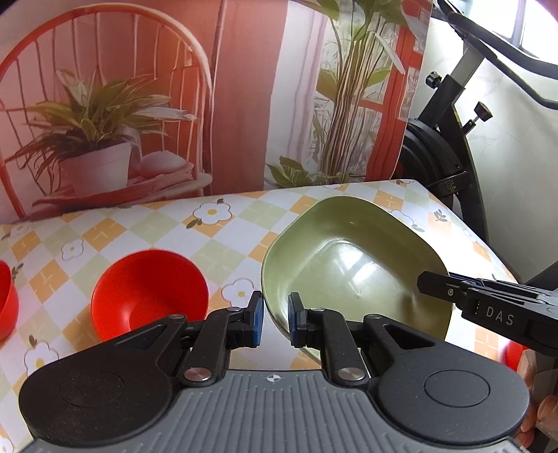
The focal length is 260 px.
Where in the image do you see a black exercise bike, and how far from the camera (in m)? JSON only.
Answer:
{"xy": [446, 150], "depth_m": 0.592}

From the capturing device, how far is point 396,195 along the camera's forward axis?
475mm

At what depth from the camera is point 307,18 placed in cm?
33.0

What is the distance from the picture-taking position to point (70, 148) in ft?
1.056

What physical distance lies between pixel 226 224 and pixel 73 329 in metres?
0.250

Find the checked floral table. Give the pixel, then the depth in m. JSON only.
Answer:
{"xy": [115, 230], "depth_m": 0.329}

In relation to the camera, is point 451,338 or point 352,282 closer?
point 352,282

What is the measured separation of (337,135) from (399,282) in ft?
1.461

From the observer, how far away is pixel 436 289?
170mm

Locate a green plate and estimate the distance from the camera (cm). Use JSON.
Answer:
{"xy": [356, 265], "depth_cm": 20.1}

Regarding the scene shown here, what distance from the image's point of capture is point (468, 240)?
16.00 inches

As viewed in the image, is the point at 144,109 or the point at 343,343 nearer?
the point at 343,343

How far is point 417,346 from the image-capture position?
0.234 ft

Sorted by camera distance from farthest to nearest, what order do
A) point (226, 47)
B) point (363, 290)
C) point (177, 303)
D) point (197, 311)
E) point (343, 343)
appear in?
1. point (226, 47)
2. point (177, 303)
3. point (197, 311)
4. point (363, 290)
5. point (343, 343)

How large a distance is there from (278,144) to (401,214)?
0.922ft

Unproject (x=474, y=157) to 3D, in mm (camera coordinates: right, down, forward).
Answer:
(749, -290, 730)

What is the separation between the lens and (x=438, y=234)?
1.317 ft

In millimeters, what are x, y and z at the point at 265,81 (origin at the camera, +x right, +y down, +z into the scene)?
(-15, -272, 403)

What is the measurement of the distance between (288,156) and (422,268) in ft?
1.356

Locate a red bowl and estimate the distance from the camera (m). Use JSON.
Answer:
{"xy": [150, 293], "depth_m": 0.259}

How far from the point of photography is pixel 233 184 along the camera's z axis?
0.542m
